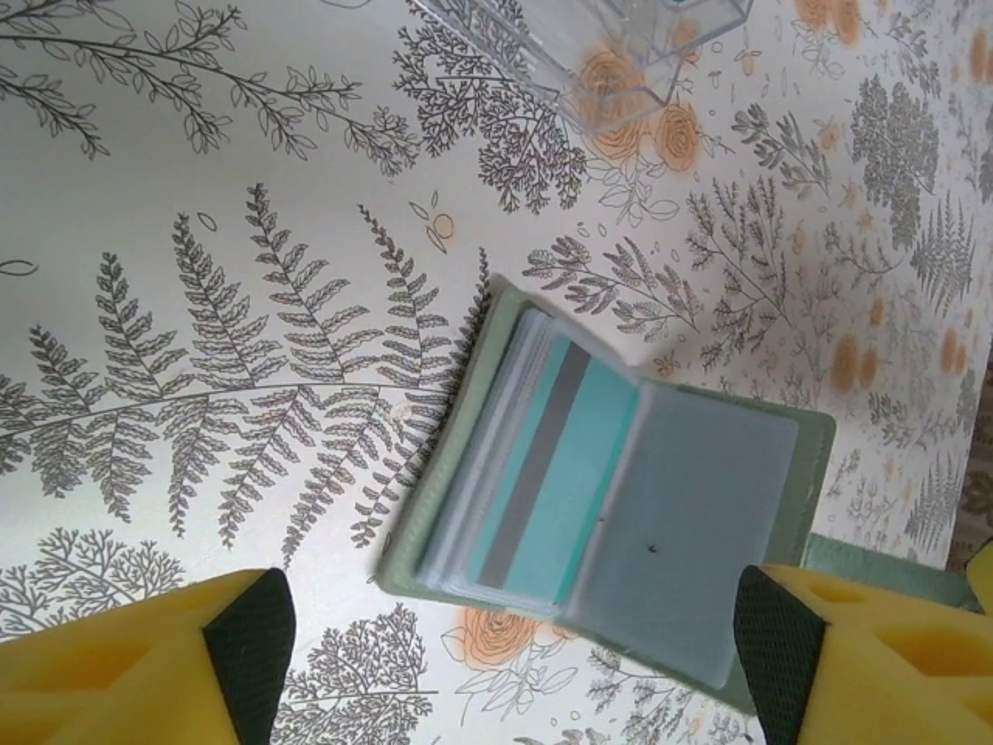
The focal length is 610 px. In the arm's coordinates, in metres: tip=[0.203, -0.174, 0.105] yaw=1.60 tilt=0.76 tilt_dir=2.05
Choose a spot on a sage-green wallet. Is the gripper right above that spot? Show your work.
Sage-green wallet: pixel (730, 466)
Going straight down, the gripper lands at: (287, 465)
Error right in the picture ≈ 0.140 m
Error up in the picture ≈ -0.018 m
Picture right, in the arm's axes = (cos(yaw), sin(yaw)) = (cos(1.60), sin(1.60)) = (-0.029, 1.000)
Picture up, in the arm's axes = (-sin(yaw), cos(yaw)) = (-1.000, -0.029)
Move = error right · picture right + error up · picture up = 0.140 · (-0.029, 1.000) + (-0.018) · (-1.000, -0.029) = (0.014, 0.141) m
Target = tip + move = (0.203, -0.174) + (0.014, 0.141) = (0.217, -0.033) m
Length of the move = √(0.014² + 0.141²) = 0.142 m
Lined up (within 0.02 m)? 0.142 ≥ 0.02, so no
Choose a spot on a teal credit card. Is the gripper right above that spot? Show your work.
Teal credit card: pixel (577, 466)
Going straight down, the gripper lands at: (287, 465)
Error right in the picture ≈ 0.100 m
Error up in the picture ≈ -0.018 m
Picture right, in the arm's axes = (cos(yaw), sin(yaw)) = (cos(1.60), sin(1.60)) = (-0.029, 1.000)
Picture up, in the arm's axes = (-sin(yaw), cos(yaw)) = (-1.000, -0.029)
Move = error right · picture right + error up · picture up = 0.100 · (-0.029, 1.000) + (-0.018) · (-1.000, -0.029) = (0.015, 0.101) m
Target = tip + move = (0.203, -0.174) + (0.015, 0.101) = (0.218, -0.073) m
Length of the move = √(0.015² + 0.101²) = 0.102 m
Lined up (within 0.02 m)? 0.102 ≥ 0.02, so no
